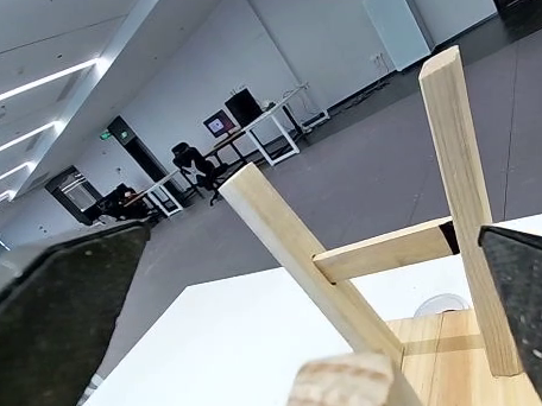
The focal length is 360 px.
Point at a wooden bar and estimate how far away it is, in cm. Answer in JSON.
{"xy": [422, 242], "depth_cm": 23.3}
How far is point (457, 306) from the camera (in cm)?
35.2
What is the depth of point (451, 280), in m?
0.39
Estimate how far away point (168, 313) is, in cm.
80.0
